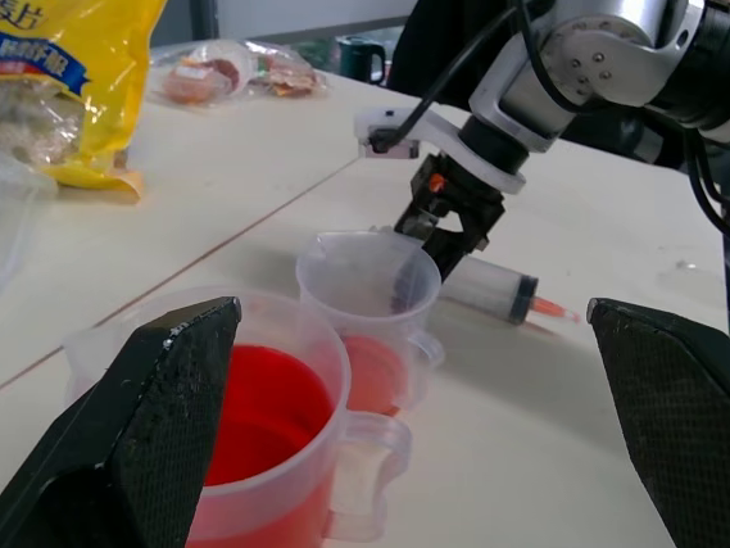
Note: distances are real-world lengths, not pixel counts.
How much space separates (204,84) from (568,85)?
462 mm

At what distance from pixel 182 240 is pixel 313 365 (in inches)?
9.64

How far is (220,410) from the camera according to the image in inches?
3.46

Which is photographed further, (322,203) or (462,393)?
(322,203)

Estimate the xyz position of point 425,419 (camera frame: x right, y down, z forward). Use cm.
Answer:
(3.4, 8.3, 28.8)

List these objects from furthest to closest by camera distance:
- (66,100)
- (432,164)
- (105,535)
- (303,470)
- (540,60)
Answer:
1. (66,100)
2. (432,164)
3. (540,60)
4. (303,470)
5. (105,535)

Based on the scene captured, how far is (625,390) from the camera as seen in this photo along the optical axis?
0.087 metres

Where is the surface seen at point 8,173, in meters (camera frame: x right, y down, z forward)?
(-0.265, -0.074, 0.373)

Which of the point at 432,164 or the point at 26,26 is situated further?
the point at 26,26

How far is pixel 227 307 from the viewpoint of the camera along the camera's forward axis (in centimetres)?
9.6

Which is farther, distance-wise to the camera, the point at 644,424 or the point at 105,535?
the point at 644,424

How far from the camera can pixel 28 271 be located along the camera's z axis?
1.154 feet

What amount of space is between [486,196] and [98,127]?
328 millimetres

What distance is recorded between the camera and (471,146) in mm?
309

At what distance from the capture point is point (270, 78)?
68.1 centimetres

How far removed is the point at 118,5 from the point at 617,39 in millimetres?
391

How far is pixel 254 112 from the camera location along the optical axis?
2.097 feet

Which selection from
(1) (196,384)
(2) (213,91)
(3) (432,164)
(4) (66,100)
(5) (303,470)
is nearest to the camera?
(1) (196,384)

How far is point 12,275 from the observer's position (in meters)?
0.347

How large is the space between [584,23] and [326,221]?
25.7 centimetres

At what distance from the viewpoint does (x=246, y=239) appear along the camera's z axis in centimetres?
41.3

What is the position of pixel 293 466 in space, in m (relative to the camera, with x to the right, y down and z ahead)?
(-0.021, 0.056, 0.148)

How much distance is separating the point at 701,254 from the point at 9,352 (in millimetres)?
569
